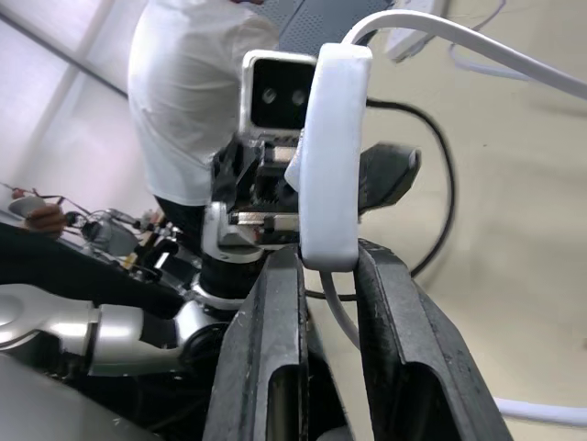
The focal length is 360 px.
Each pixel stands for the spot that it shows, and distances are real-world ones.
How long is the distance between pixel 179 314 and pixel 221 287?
6.3 centimetres

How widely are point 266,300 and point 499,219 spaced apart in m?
0.24

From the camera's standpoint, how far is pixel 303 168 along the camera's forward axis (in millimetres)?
87

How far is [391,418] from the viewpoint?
0.212ft

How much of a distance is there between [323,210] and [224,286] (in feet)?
0.90

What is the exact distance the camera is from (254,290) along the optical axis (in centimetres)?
7.5

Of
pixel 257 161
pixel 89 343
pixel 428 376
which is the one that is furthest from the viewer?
pixel 89 343

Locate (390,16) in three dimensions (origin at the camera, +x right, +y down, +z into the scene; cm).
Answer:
(3.4, -6.8, 12.0)

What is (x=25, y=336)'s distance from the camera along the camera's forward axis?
0.932ft

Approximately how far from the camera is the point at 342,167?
0.282 ft

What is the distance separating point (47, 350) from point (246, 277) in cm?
17.3

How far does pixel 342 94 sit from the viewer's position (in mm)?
87

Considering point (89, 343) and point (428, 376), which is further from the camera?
point (89, 343)

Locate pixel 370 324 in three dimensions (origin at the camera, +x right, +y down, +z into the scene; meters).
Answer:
(0.016, 0.021, 0.073)

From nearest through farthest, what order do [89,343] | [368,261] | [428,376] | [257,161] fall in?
[428,376] < [368,261] < [257,161] < [89,343]

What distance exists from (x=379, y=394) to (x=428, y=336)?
0.051 feet

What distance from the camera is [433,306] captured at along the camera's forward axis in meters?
0.07

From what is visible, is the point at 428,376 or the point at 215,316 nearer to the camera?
the point at 428,376

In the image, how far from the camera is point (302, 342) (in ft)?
0.20

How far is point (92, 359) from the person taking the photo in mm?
311

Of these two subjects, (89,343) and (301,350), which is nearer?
(301,350)

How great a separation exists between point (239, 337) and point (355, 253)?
0.116ft

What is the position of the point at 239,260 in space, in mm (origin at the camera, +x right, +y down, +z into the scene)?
(-45, 37, 334)
